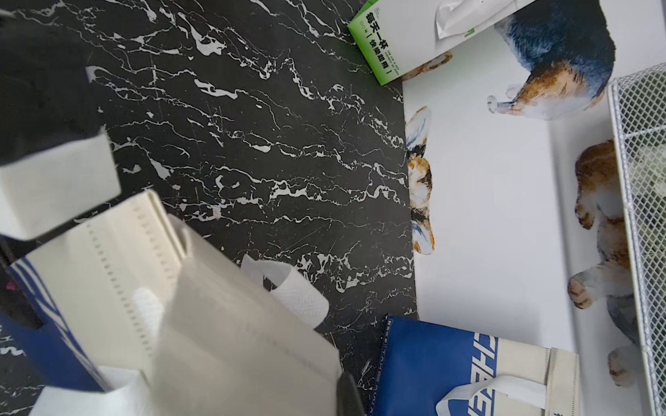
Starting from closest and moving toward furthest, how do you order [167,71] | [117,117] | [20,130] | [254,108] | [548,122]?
[20,130] < [117,117] < [167,71] < [254,108] < [548,122]

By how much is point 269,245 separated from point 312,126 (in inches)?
7.35

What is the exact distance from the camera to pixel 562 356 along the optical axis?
360 millimetres

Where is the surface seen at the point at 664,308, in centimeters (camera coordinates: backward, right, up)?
(-28.6, 32.6, -9.3)

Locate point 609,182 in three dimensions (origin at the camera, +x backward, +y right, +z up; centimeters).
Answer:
(-41.7, 39.0, 3.3)

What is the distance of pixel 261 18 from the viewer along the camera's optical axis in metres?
0.431

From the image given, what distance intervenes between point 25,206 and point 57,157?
0.045ft

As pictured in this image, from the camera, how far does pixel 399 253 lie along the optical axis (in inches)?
22.42

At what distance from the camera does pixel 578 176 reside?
1.451 ft

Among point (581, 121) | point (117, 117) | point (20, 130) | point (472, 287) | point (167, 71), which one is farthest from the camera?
point (472, 287)

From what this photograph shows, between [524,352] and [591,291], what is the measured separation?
0.144m

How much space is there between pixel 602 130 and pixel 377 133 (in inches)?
13.25

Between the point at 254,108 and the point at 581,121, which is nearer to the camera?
the point at 254,108

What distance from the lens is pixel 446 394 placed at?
403 millimetres

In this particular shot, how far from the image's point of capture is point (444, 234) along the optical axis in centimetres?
59.0

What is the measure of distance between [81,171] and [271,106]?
35.5cm

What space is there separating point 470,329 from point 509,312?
77mm

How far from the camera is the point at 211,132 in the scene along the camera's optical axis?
36.2 cm

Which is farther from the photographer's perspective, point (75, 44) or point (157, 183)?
point (157, 183)

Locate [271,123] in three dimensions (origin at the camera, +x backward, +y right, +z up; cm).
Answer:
(-41.8, -8.4, 10.8)

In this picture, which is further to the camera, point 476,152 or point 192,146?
point 476,152

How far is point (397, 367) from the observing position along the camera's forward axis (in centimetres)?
45.6

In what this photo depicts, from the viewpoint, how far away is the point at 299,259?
418 millimetres
